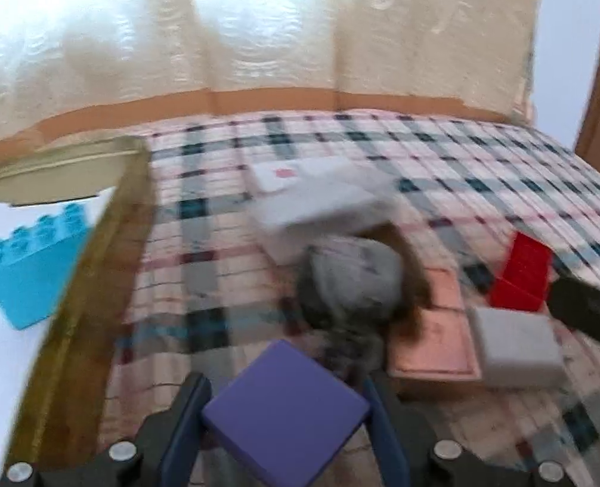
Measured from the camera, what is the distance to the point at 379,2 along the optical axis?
1.160 ft

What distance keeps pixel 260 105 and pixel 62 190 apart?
0.815 feet

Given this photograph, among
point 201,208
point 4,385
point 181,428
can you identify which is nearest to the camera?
point 181,428

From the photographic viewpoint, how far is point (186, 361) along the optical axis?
6.00 inches

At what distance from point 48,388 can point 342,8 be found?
435 millimetres

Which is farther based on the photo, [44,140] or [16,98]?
[44,140]

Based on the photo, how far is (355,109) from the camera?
43.9 centimetres

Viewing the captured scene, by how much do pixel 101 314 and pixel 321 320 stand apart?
0.096 metres

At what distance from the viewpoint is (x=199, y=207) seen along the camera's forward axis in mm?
253

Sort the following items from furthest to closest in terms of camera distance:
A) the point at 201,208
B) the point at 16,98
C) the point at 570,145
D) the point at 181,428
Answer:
the point at 570,145 > the point at 16,98 > the point at 201,208 > the point at 181,428

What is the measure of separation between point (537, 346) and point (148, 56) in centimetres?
41.7

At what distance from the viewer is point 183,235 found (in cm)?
22.6

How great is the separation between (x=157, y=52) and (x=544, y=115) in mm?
670

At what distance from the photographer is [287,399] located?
100mm

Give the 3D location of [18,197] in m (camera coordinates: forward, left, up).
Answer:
(0.240, 0.235, 0.048)

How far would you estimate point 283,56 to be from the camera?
376mm

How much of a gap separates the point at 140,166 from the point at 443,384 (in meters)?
0.204

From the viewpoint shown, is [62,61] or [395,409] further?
[62,61]

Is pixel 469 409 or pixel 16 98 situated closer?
pixel 469 409

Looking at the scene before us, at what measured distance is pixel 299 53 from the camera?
0.376m

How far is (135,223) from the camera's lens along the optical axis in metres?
0.195

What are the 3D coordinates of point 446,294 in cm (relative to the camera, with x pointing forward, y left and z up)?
(17.1, -7.3, -2.4)

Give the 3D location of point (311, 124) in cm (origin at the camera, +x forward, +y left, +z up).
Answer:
(39.1, -1.3, 13.2)
